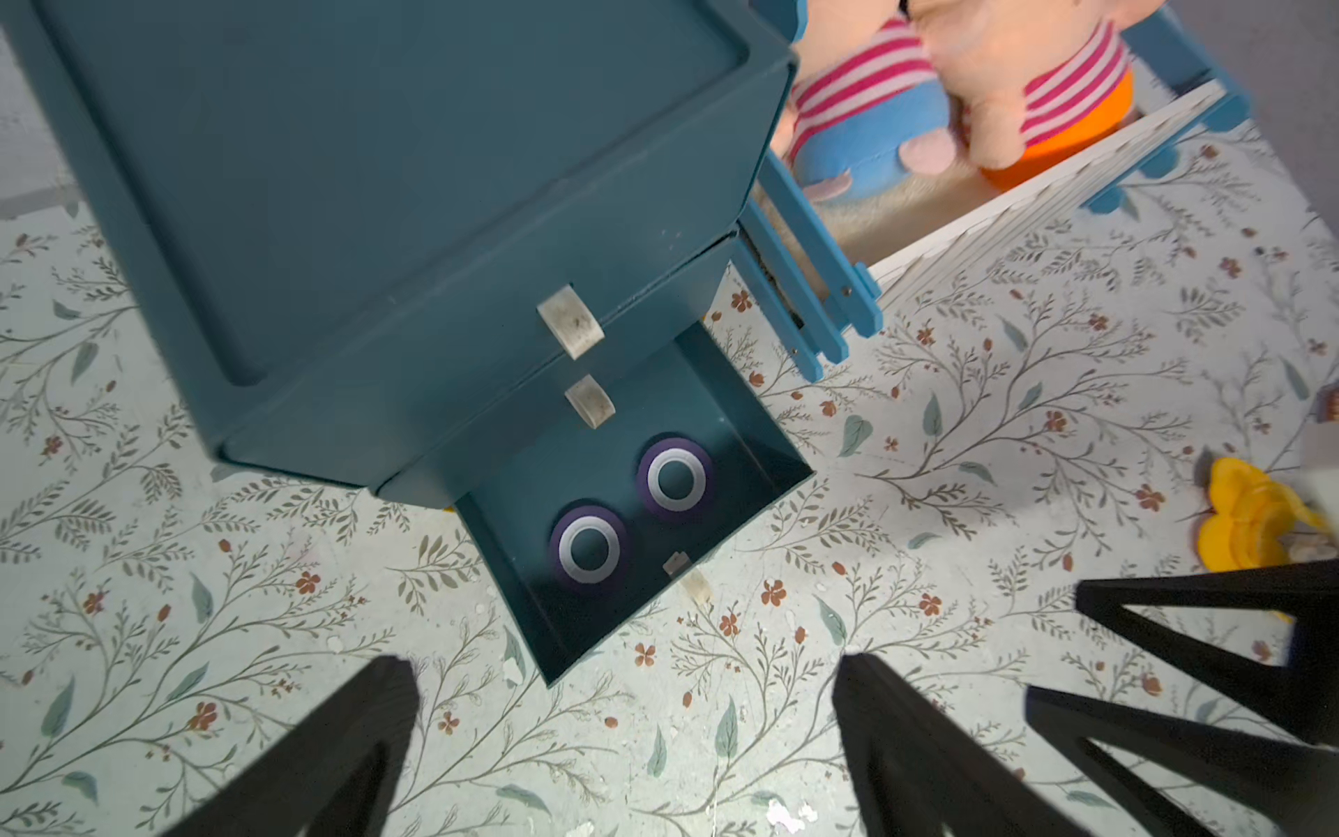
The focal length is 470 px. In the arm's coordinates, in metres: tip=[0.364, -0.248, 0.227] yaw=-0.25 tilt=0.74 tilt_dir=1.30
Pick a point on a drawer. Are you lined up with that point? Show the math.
Drawer: pixel (667, 309)
Where the gripper would land, going straight down: (631, 593)
Error right in the picture ≈ 0.016 m
Error up in the picture ≈ 0.131 m
Picture right, in the arm's axes = (cos(yaw), sin(yaw)) = (cos(-0.25), sin(-0.25)) = (0.969, -0.247)
Picture up, in the arm's axes = (-sin(yaw), cos(yaw)) = (0.247, 0.969)
Move = error right × picture right + error up × picture up = 0.016 × (0.969, -0.247) + 0.131 × (0.247, 0.969) = (0.048, 0.123) m
Goal = tip + move = (0.364, -0.248) + (0.048, 0.123) = (0.412, -0.125) m
Length of the move = √(0.048² + 0.123²) = 0.132 m
Lined up (within 0.02 m)? 0.132 ≥ 0.02, so no
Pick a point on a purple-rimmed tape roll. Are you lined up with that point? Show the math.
Purple-rimmed tape roll: pixel (676, 448)
Where the gripper would land, going straight down: (631, 593)
Error right in the picture ≈ 0.031 m
Error up in the picture ≈ 0.089 m
Picture right, in the arm's axes = (cos(yaw), sin(yaw)) = (cos(-0.25), sin(-0.25)) = (0.969, -0.247)
Picture up, in the arm's axes = (-sin(yaw), cos(yaw)) = (0.247, 0.969)
Move = error right × picture right + error up × picture up = 0.031 × (0.969, -0.247) + 0.089 × (0.247, 0.969) = (0.052, 0.079) m
Goal = tip + move = (0.364, -0.248) + (0.052, 0.079) = (0.416, -0.169) m
Length of the move = √(0.052² + 0.079²) = 0.095 m
Lined up (within 0.02 m)? 0.095 ≥ 0.02, so no
